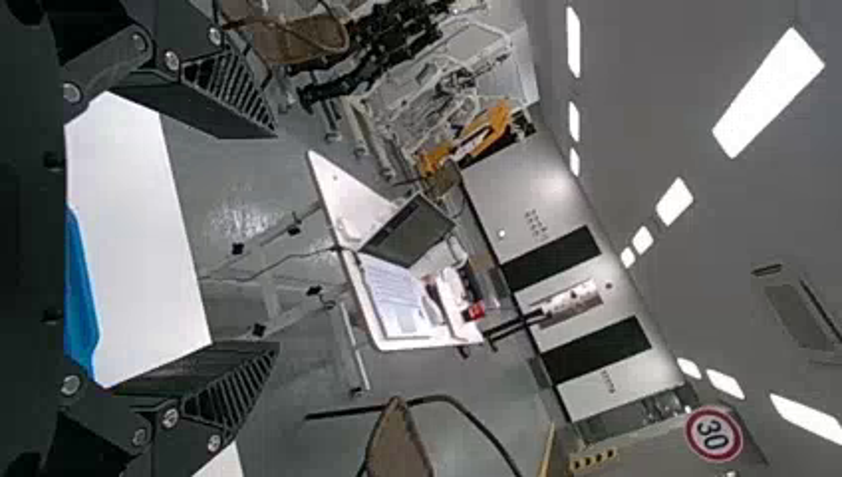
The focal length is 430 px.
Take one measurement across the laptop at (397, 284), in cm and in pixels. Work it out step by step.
Physical size: about 36.4 cm
Opposite edges: (388, 336), (413, 198)
Size in the image = sqrt((413 - 388)^2 + (336 - 198)^2) = 140 px
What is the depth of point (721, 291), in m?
4.769
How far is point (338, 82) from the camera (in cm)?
332.6
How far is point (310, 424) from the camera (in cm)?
178.4
